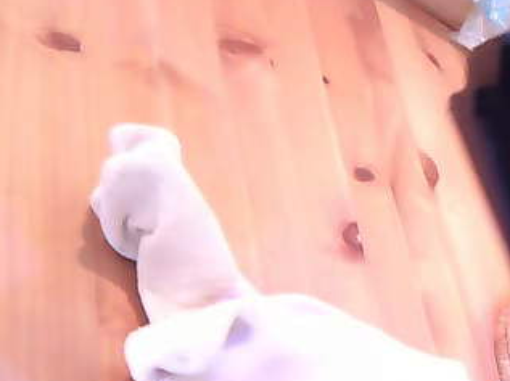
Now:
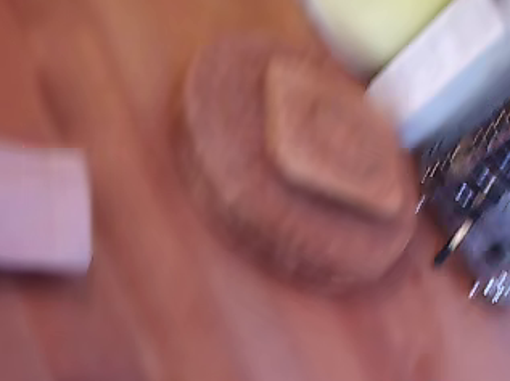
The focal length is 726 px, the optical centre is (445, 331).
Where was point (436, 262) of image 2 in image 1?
out of view
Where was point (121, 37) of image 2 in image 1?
[465, 270]
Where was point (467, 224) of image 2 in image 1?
out of view
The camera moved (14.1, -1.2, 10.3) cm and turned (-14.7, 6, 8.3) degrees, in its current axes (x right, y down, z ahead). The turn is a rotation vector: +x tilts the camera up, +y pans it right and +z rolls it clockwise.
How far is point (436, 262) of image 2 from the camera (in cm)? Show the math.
Same point in image 1: out of view, so can't triangulate
Estimated depth ~ 58.6 cm
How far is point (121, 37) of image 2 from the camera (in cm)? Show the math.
Same point in image 1: (465, 270)
Lens distortion: small
With the camera's turn undone = (465, 270) rotated by (14.7, -6, -8.3) degrees = (364, 77)
Shift in x = 364 - 121 = 243 px
Pixels from centre = 364 - 445 = -81 px
Depth = (focal length * move right - pixels from centre * move ahead) / shift = (726 * 14.1 - (-81) * 10.3) / 243 = (10236.6 - (-834.3)) / 243 = 11070.9 / 243 = 45.6 cm
